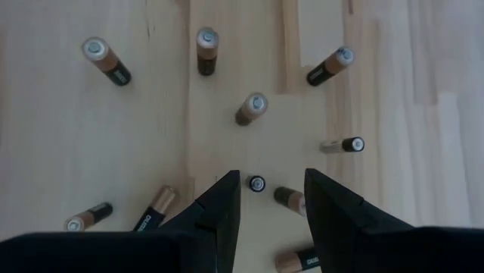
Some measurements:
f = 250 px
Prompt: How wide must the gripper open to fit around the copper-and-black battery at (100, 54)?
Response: 13 mm

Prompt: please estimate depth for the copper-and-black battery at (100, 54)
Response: 135 mm

